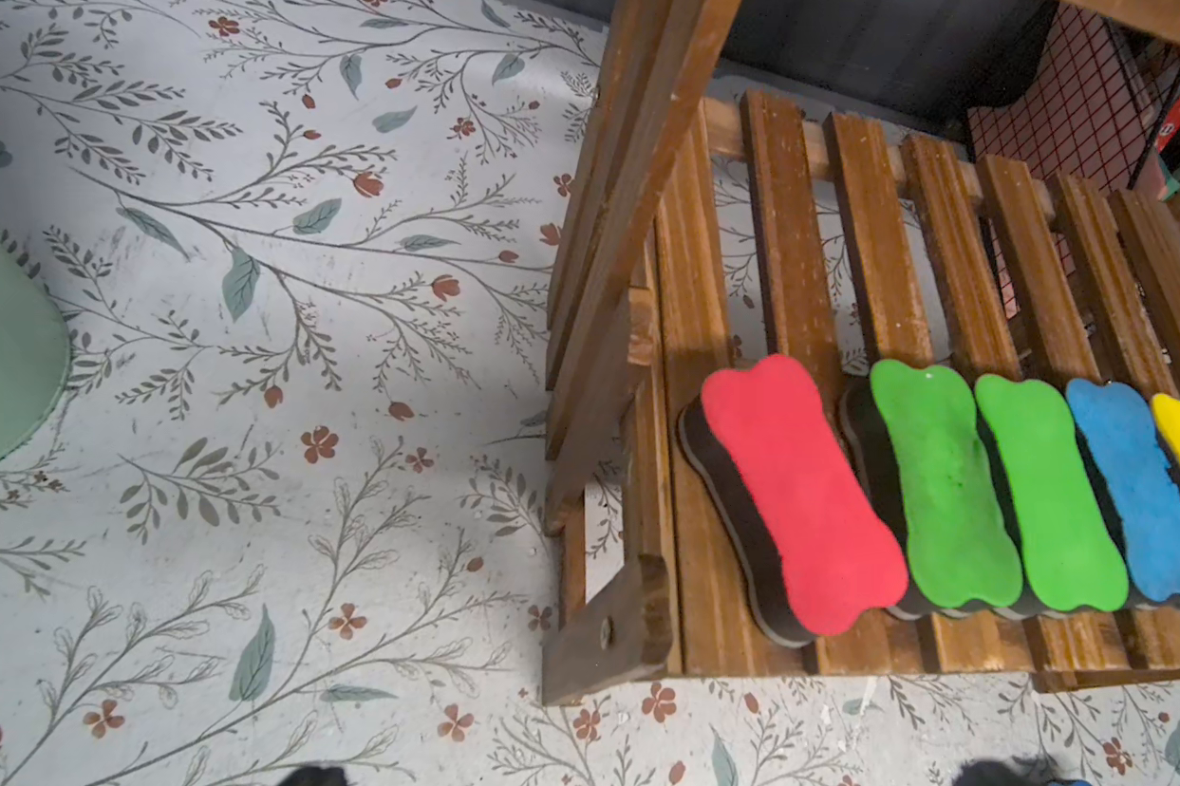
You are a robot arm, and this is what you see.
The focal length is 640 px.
- What's the biggest dimension of the red eraser @ [765, 413] (inches)?
- 2.5 inches
- Find the depth of the blue eraser @ [1164, 551]. (Unit: inches)
- 7.6 inches
- Please compute the straight-line distance between the blue eraser @ [1164, 551] and the red eraser @ [765, 413]. (Unit: inches)
- 5.3 inches
- How far does the camera sit from the red eraser @ [765, 413] (inches)?
- 6.7 inches
